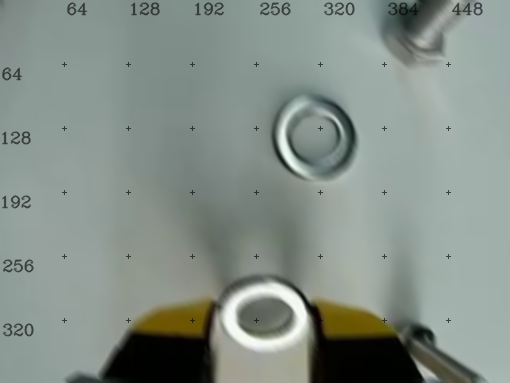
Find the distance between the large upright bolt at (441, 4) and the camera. 10.5 centimeters
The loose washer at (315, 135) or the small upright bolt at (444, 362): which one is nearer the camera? the small upright bolt
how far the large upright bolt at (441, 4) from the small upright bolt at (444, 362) 13.9 centimeters
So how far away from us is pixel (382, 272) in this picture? 13.8 centimeters
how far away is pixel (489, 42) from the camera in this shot 14.8 centimeters
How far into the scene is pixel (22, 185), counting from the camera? 14.0 centimeters
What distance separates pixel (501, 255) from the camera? 13.8 centimeters
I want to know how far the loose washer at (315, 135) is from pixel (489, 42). 12.8 centimeters
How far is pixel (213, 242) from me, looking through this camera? 13.8 centimeters
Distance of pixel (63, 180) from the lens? 14.0 centimeters
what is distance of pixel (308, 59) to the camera 14.5 centimeters
